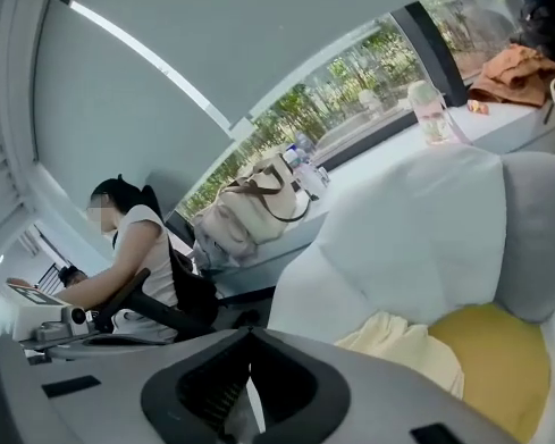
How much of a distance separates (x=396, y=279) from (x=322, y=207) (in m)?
0.331

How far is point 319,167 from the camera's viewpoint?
776 mm

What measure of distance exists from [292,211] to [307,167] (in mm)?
175

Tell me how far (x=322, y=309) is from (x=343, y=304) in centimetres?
4.8

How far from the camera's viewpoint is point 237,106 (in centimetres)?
58.8

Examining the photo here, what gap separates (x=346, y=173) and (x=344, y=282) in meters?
0.450

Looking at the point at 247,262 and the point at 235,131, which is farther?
the point at 247,262

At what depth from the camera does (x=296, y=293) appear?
40.5 centimetres

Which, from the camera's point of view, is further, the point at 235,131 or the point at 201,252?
the point at 201,252

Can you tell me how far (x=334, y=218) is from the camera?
0.445m

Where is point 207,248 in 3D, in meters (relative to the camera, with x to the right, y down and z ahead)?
(-0.311, 0.113, 0.711)

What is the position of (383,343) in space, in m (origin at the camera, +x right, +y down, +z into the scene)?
(0.200, 0.209, 0.246)

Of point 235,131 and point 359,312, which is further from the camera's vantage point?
point 235,131

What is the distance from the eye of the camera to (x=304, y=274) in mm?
425

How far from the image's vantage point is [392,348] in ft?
0.739

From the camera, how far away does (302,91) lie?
823 mm

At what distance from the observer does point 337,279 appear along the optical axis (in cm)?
39.3

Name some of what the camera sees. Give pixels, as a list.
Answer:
- garment (401, 349)
